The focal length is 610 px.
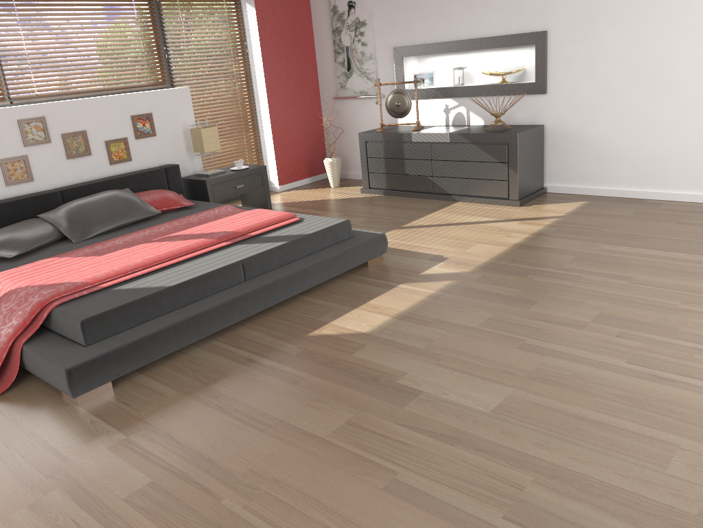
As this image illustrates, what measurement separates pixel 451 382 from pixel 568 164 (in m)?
3.44

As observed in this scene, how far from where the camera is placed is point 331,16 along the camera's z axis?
255 inches

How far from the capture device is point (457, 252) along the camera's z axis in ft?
13.5

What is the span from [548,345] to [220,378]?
4.86 ft

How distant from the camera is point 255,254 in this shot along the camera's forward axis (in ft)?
11.2

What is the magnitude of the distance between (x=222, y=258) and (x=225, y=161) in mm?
3112

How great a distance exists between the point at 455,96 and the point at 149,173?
9.52 feet

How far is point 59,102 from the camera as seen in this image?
471 centimetres

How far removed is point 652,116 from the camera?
4.75 metres

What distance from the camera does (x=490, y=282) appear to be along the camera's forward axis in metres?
3.52

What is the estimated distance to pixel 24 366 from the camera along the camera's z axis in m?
2.88

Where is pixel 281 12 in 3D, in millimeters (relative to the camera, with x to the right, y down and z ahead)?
(-734, -2626, 6354)

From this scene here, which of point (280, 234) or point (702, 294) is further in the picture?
point (280, 234)

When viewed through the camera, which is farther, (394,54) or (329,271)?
(394,54)

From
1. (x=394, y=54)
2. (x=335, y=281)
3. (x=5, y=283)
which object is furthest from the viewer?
(x=394, y=54)

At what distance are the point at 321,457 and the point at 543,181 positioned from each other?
13.2ft

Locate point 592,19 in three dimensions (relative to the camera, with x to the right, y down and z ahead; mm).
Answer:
(1912, -1934, 4825)

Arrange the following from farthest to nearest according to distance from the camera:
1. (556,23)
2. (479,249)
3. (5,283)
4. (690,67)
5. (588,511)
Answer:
(556,23), (690,67), (479,249), (5,283), (588,511)

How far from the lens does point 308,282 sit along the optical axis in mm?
3548

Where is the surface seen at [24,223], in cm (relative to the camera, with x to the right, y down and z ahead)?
(-221, -28, 412)

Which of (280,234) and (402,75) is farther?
(402,75)

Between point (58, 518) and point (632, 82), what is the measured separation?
4778 mm

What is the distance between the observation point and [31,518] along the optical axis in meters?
1.95
